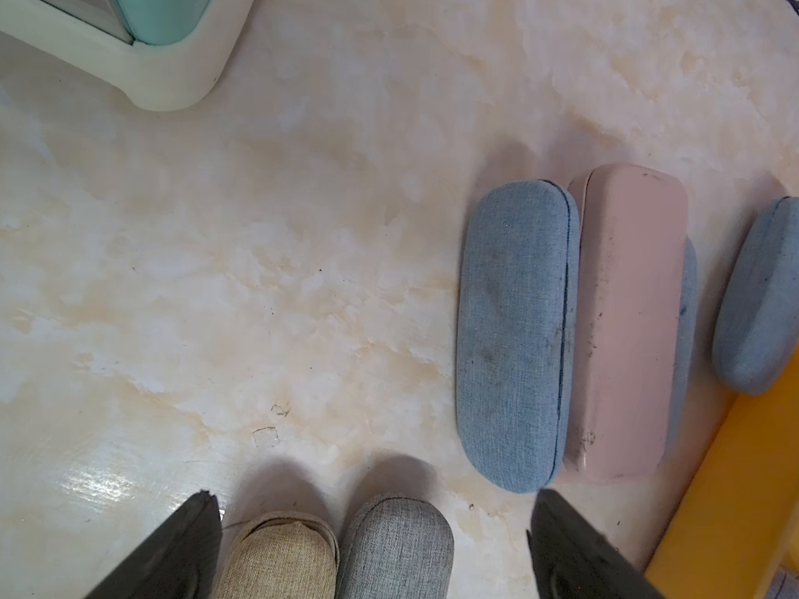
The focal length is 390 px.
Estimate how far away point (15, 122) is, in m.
0.163
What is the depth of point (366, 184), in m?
0.215
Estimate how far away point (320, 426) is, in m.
0.213
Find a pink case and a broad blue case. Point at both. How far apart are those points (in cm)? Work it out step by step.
Pink case: pixel (630, 320), depth: about 20.3 cm
Broad blue case: pixel (514, 337), depth: about 19.6 cm
Difference in the image plane: about 6.4 cm
Depth difference = 20.3 - 19.6 = 0.7 cm
Straight-line distance = sqrt(difference in the image plane^2 + depth difference^2) = sqrt(6.4^2 + 0.7^2) = 6.4 cm
